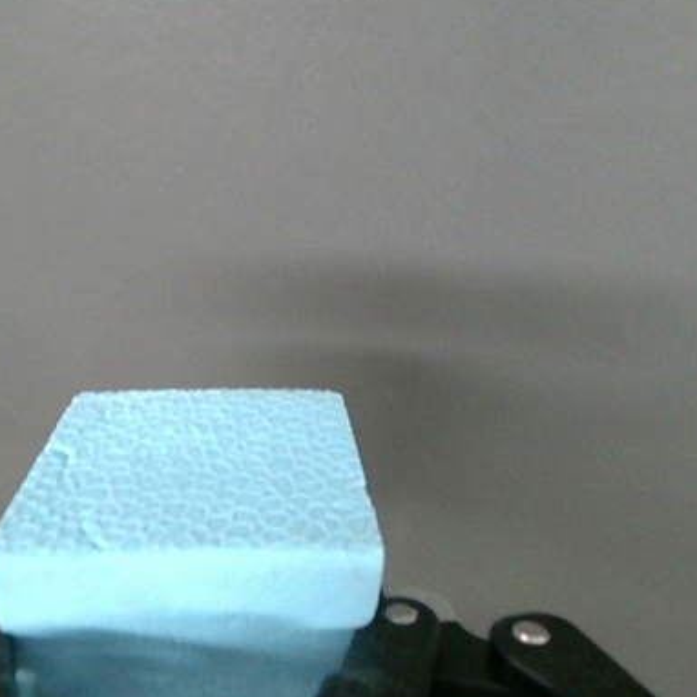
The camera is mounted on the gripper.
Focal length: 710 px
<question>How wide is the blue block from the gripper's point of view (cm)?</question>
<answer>6.1</answer>
